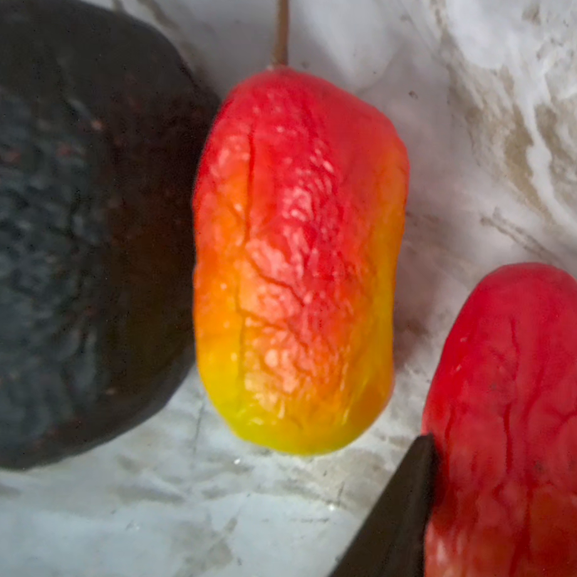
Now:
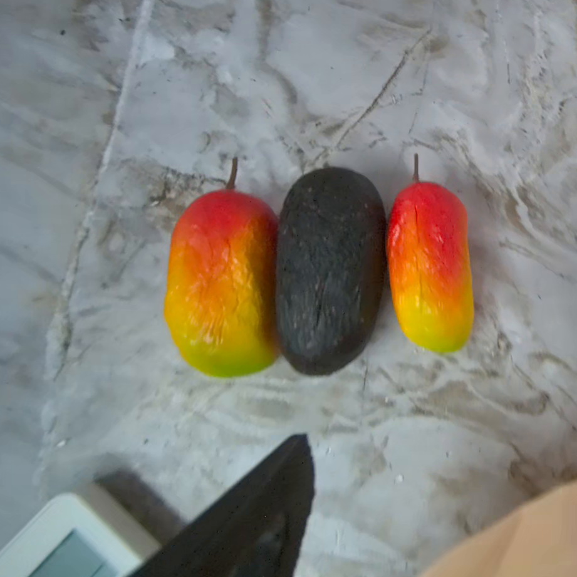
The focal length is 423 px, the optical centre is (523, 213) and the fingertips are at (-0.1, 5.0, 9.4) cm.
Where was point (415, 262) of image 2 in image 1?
[233, 285]
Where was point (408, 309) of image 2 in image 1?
[221, 382]
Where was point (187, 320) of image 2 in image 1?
out of view
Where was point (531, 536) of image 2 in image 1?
out of view
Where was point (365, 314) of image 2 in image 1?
[125, 372]
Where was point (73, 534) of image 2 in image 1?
out of view
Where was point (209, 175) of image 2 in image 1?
out of view
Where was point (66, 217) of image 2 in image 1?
out of view
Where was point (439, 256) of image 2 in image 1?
[292, 278]
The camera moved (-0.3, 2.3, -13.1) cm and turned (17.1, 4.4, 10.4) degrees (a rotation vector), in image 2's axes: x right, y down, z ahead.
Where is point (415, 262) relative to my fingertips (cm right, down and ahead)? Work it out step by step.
Match in image 1: (233, 285)
Lens distortion: small
With the camera's turn undone = (233, 285) rotated by (-17.1, -4.4, -10.4) degrees = (174, 503)
Parallax in x = 174 - 415 = -241 px
Pixels from centre = 174 - 523 = -349 px
Depth = (focal length · move right - pixels from centre · move ahead) / parallax = (423 · (-0.3) - (-349) · (-13.1)) / (-241) = (-126.9 - 4571.9) / (-241) = -4698.8 / (-241) = 19.5 cm
Right of the camera ≈ -5.0 cm
Down from the camera ≈ 2.1 cm
Offset = (right, down, depth) - fingertips = (-5.0, 2.1, 19.5) - (-0.1, 5.0, 9.4) = (-4.9, -2.9, 10.1) cm
Between the fingers? no
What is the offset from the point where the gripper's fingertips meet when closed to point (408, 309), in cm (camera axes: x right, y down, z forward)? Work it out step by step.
Match in image 1: (221, 382)
Lens distortion: small
With the camera's turn undone = (221, 382) rotated by (-17.1, -4.4, -10.4) degrees = (151, 651)
Parallax in y = 651 - 309 = 342 px
Pixels from centre = 651 - 213 = 438 px
Depth = (focal length · move down - pixels from centre · move ahead) / parallax = (423 · 2.3 - 438 · (-13.1)) / 342 = (972.9 - (-5737.8)) / 342 = 6710.7 / 342 = 19.6 cm
Right of the camera ≈ -5.3 cm
Down from the camera ≈ 4.2 cm
Offset = (right, down, depth) - fingertips = (-5.3, 4.2, 19.6) - (-0.1, 5.0, 9.4) = (-5.2, -0.8, 10.2) cm
Between the fingers? no
